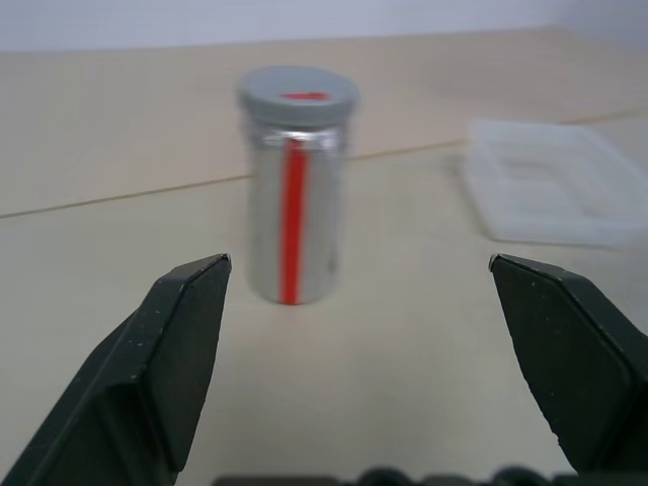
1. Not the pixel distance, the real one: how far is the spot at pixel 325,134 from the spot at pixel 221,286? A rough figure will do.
approx. 3 in
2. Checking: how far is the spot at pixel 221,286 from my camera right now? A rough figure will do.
approx. 4 in
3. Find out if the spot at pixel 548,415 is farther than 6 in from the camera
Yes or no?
no
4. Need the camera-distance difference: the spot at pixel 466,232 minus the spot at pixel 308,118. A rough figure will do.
approx. 4 in
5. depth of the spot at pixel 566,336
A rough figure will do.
approx. 3 in
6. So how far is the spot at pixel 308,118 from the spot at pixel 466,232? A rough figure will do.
approx. 6 in
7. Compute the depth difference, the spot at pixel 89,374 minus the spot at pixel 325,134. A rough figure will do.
approx. -4 in
